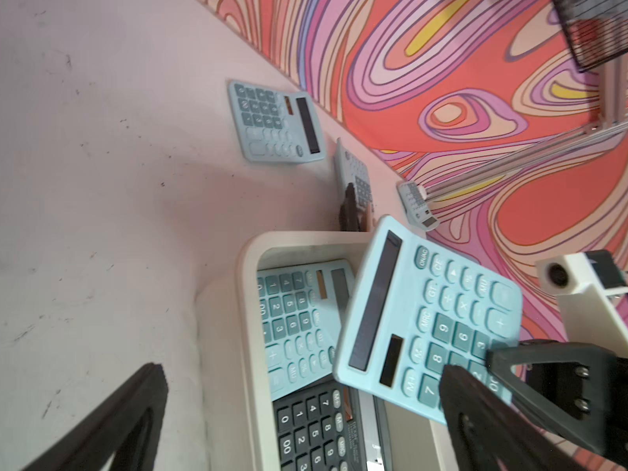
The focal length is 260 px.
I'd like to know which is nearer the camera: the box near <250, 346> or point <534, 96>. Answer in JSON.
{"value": "box near <250, 346>"}
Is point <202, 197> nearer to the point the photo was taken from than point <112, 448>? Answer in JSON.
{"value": false}
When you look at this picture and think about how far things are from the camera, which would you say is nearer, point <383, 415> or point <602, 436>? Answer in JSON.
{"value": "point <602, 436>"}
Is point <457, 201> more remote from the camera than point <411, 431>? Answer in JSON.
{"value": true}
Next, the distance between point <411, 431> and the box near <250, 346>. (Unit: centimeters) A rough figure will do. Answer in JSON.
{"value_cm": 25}
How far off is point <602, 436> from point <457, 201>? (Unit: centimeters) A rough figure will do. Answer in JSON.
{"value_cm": 72}
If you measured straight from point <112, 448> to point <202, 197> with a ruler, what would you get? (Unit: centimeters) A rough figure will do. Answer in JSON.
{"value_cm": 28}
